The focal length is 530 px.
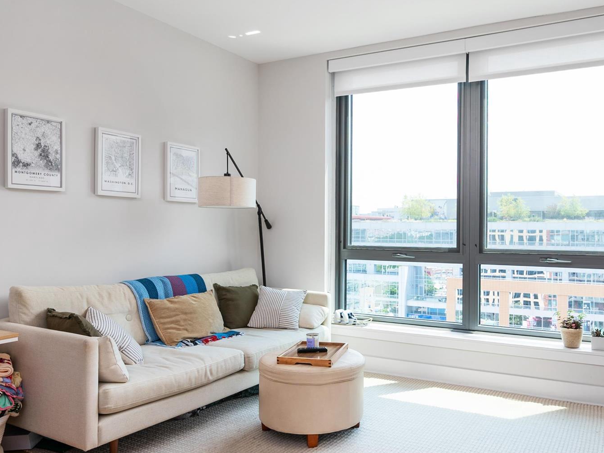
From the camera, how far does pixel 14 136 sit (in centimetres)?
322

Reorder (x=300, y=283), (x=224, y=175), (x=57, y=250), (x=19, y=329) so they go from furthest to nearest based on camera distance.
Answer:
(x=300, y=283)
(x=224, y=175)
(x=57, y=250)
(x=19, y=329)

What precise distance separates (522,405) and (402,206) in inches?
76.8

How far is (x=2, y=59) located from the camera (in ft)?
10.5

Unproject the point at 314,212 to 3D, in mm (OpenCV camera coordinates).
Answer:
(126, -127, 4898)

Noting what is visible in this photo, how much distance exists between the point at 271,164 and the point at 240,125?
462 mm

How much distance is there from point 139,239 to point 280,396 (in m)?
1.74

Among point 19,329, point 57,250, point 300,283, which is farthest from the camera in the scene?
point 300,283

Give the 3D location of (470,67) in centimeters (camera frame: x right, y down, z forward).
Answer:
(136, -128, 425)

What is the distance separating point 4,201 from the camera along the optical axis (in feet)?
10.4

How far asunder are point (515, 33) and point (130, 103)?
290cm

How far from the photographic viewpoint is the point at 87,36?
367 centimetres

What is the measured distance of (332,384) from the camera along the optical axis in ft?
9.53

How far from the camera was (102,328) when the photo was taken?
3053mm

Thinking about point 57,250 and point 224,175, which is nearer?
point 57,250

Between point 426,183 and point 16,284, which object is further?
point 426,183

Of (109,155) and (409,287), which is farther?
(409,287)

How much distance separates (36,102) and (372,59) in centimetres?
263

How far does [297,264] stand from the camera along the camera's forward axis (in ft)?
16.3

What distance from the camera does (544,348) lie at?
3.70m

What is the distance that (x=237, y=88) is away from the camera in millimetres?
4986

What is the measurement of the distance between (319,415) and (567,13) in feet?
10.8

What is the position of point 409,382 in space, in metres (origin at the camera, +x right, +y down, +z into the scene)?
(0.86, 1.25, 4.14)
